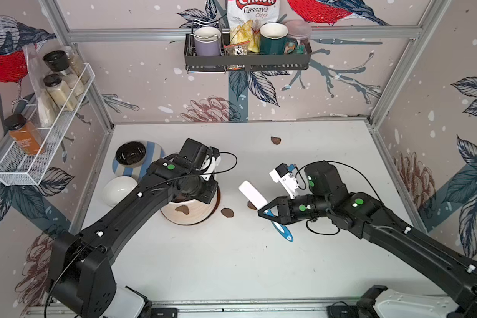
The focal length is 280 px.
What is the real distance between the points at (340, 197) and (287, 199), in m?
0.116
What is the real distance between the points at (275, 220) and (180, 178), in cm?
27.0
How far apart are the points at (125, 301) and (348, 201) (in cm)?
50.4
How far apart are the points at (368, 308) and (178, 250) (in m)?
0.539
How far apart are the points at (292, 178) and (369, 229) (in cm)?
22.0
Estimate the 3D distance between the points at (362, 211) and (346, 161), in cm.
59.5
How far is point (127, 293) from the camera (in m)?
0.572
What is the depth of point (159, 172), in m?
0.579
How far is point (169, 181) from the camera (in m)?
0.558
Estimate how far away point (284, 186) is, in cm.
69.1
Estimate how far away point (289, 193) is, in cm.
67.9
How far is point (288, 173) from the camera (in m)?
0.699
